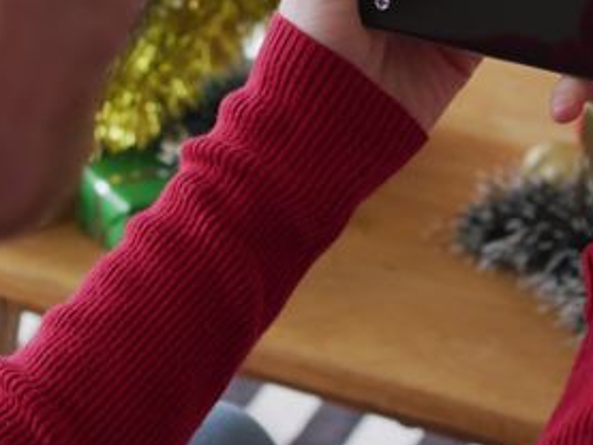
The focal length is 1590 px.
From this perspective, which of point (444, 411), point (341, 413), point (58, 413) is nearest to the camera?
point (58, 413)

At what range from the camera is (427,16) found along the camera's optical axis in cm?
74

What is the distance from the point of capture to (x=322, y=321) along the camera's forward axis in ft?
2.98

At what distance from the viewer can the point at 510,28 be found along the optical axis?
735mm

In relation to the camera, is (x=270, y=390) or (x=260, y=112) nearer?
(x=260, y=112)

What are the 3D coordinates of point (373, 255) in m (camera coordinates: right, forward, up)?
(0.05, 0.97, -0.02)

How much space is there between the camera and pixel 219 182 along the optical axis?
2.39 ft

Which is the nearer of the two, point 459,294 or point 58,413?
point 58,413

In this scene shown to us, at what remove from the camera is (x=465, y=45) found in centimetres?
74

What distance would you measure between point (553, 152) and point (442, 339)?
0.61 feet

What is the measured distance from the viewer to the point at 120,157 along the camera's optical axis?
3.30ft

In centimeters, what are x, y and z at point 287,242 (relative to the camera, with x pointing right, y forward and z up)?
(0, 74, -1)

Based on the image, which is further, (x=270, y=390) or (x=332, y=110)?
(x=270, y=390)

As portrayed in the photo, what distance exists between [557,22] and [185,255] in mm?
200

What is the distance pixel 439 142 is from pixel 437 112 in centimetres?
30

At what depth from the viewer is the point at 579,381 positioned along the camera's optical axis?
2.27 feet

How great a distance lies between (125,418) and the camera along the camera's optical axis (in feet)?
2.21

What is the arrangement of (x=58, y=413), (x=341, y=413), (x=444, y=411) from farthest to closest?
(x=341, y=413) > (x=444, y=411) > (x=58, y=413)

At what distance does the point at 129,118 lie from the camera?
100 centimetres

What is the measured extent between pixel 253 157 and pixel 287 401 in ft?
2.55

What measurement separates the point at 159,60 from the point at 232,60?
0.07 m

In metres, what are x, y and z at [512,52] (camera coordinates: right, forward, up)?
(0.10, 0.74, 0.08)

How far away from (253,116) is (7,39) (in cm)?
42
